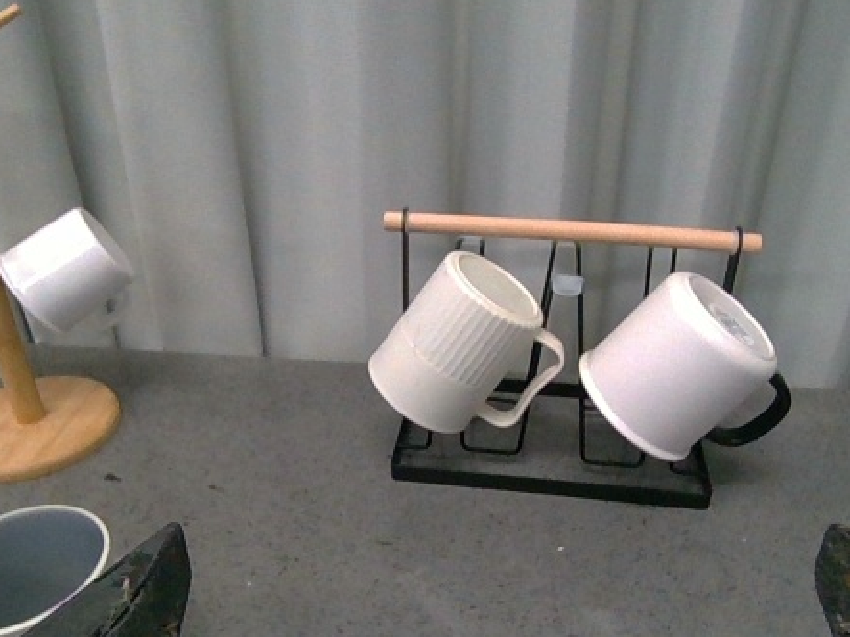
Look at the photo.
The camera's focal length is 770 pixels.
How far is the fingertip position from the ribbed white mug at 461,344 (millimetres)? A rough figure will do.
My estimate: 374 mm.
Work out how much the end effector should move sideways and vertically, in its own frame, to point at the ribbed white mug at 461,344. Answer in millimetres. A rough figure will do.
Move the gripper 13 mm right and 152 mm down.
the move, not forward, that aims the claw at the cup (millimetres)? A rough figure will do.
You'd go 220 mm left and 213 mm down.
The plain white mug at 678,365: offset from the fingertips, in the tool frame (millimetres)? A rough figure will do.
Using the gripper's own axes, the move from the fingertips to the plain white mug at 678,365 is 140 mm right, 152 mm down and 316 mm forward.
